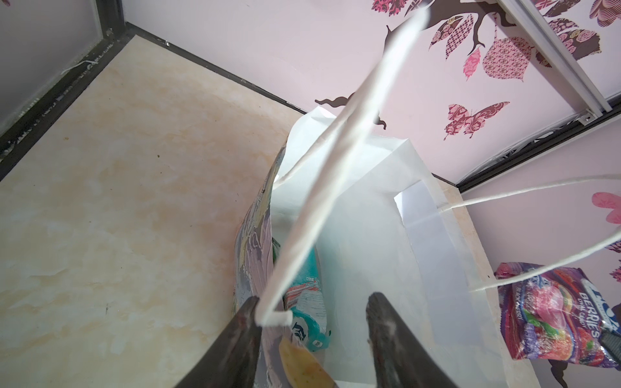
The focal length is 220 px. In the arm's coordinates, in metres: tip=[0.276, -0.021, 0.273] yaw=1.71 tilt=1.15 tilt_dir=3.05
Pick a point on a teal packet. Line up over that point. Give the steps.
Teal packet: at (302, 289)
Where the gripper would land: (218, 340)
Error right in the picture ≈ 0.085 m
Error up in the picture ≈ 0.052 m
Picture right, in the arm's axes = (cos(yaw), sin(yaw)) = (cos(1.71), sin(1.71)) = (-0.139, 0.990)
Picture up, in the arm's axes = (-sin(yaw), cos(yaw)) = (-0.990, -0.139)
Move = error right * picture right + error up * picture up = 0.085 * (-0.139, 0.990) + 0.052 * (-0.990, -0.139) = (-0.063, 0.077) m
Goal = tip + move = (0.276, -0.021) + (-0.063, 0.077) = (0.213, 0.056) m
Length of the move = sqrt((-0.063)^2 + 0.077^2) = 0.099 m
Already lined up (within 0.02 m)? 0.099 >= 0.02, so no
